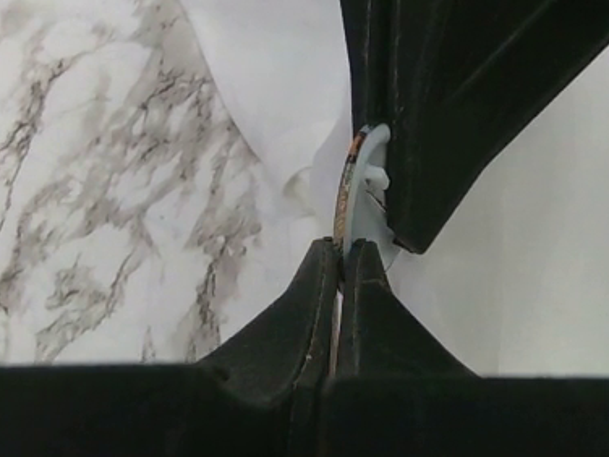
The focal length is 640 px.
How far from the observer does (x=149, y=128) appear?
0.416m

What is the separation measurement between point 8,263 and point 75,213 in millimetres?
49

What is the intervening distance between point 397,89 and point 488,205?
25.2 centimetres

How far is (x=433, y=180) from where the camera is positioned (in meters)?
0.152

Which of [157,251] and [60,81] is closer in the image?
[157,251]

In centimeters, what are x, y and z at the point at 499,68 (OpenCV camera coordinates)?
(4.7, -3.9, 14.7)

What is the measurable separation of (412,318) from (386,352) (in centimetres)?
1.4

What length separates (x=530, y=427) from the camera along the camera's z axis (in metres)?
0.032

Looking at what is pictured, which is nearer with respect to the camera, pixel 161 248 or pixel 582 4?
pixel 582 4

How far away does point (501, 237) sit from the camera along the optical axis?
0.372 meters

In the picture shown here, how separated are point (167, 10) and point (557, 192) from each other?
0.283m

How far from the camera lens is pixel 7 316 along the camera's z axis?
1.328ft

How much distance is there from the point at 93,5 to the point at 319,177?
0.201 metres

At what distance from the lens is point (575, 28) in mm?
148

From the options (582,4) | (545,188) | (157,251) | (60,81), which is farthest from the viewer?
(60,81)

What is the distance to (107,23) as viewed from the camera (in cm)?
43.4

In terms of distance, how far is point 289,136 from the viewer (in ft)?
1.315

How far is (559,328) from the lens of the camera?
0.358 meters

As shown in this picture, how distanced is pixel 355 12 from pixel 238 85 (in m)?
0.275

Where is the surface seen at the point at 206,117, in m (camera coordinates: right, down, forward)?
(-0.062, -0.071, 0.412)

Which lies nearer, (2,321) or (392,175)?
(392,175)

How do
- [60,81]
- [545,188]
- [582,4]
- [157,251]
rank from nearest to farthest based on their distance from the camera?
[582,4] < [545,188] < [157,251] < [60,81]

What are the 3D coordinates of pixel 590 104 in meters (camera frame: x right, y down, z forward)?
(0.180, -0.078, 0.378)
